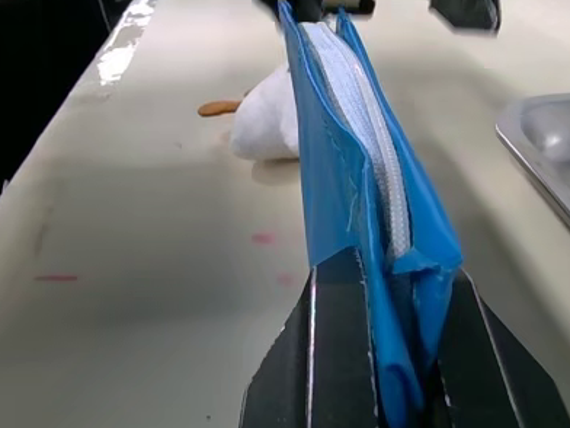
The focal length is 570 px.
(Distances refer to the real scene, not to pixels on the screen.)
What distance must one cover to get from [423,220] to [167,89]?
0.36 metres

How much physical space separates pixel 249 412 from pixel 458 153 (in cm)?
26.1

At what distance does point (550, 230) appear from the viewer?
236 millimetres

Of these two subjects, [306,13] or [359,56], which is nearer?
[359,56]

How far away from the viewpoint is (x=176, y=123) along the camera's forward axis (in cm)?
35.8

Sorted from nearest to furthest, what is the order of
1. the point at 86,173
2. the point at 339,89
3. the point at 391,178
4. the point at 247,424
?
the point at 247,424, the point at 391,178, the point at 339,89, the point at 86,173

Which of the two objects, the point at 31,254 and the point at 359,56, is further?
the point at 31,254

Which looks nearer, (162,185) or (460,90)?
(162,185)

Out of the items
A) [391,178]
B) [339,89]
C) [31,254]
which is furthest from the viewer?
[31,254]

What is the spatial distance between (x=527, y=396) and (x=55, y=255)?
0.22 metres

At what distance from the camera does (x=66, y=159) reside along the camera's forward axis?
1.054 ft

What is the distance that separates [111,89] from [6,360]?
0.26 m

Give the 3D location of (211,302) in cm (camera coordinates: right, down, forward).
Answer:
(-2.7, 3.2, 21.3)

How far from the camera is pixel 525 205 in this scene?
9.93 inches

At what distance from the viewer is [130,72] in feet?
1.48

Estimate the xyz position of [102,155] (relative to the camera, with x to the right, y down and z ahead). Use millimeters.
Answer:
(-100, -33, 324)

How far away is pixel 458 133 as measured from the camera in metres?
0.32

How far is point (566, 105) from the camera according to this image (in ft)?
0.89

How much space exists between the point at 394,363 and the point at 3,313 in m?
0.19

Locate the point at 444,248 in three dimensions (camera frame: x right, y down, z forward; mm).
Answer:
(21, 4, 73)

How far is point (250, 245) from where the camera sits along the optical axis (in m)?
0.24

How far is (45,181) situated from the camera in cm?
30.3
